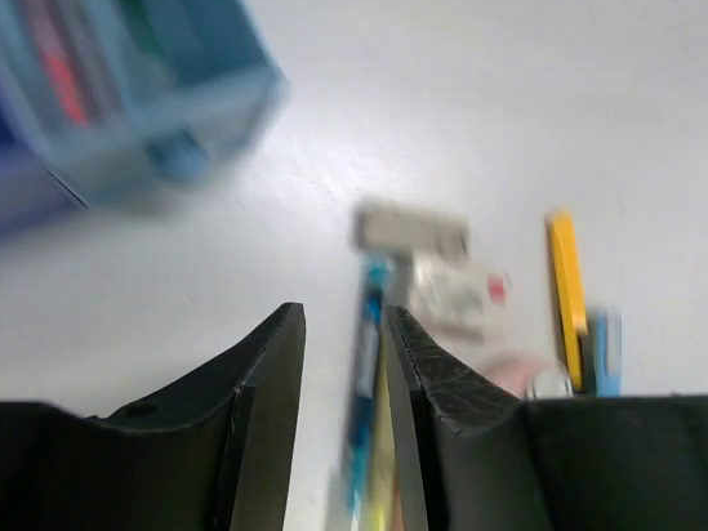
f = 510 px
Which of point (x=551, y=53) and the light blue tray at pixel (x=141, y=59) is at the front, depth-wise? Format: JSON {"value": "light blue tray at pixel (x=141, y=59)"}
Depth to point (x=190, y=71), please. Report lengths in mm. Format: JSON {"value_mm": 214}
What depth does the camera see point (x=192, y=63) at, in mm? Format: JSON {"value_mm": 214}
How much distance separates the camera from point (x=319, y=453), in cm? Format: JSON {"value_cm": 22.6}
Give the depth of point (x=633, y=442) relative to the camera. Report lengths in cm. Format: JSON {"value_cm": 3.2}
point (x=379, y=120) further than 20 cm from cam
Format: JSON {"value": true}
